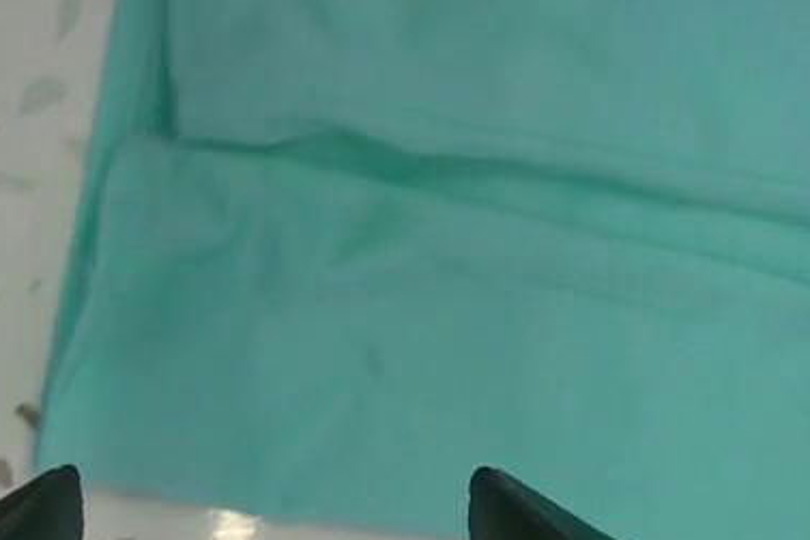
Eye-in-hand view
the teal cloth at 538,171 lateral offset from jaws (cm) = 8 right
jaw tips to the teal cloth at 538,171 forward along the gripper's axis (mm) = 148
